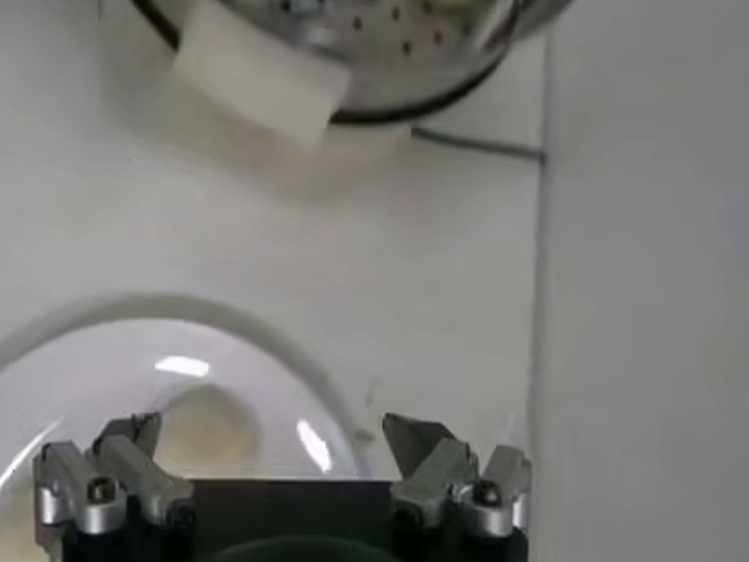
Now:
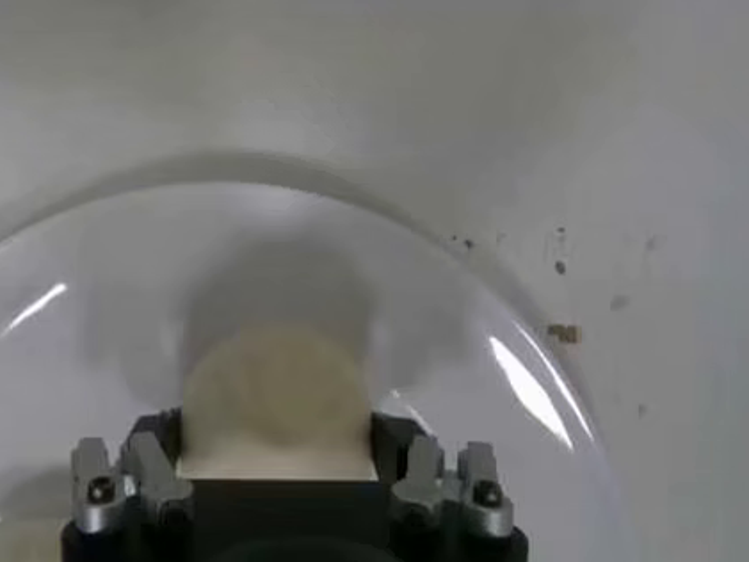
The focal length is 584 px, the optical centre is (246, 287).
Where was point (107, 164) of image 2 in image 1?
[140, 280]
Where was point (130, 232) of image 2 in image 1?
[150, 324]
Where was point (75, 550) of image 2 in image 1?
on the gripper
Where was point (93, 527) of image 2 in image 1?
on the gripper
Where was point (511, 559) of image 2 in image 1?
on the gripper
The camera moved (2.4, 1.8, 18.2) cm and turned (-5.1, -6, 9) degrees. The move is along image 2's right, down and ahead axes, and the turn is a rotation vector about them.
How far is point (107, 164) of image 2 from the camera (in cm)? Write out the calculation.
Match in image 1: (140, 280)
Lens distortion: small
With the camera's turn undone = (140, 280) rotated by (5.1, 6, -9) degrees = (198, 240)
Disparity in x = 198 - 107 = 91 px
Pixels from centre = 198 - 246 = -48 px
Depth = (focal length * move right - pixels from centre * move ahead) / disparity = (584 * 2.4 - (-48) * 18.2) / 91 = (1401.6 - (-873.6)) / 91 = 2275.2 / 91 = 25.0 cm
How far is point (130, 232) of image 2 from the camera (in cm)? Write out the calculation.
Match in image 1: (150, 324)
Lens distortion: small
With the camera's turn undone = (150, 324) rotated by (5.1, 6, -9) degrees = (215, 282)
Disparity in x = 215 - 130 = 85 px
Pixels from centre = 215 - 246 = -31 px
Depth = (focal length * move right - pixels from centre * move ahead) / disparity = (584 * 2.4 - (-31) * 18.2) / 85 = (1401.6 - (-564.2)) / 85 = 1965.8 / 85 = 23.1 cm
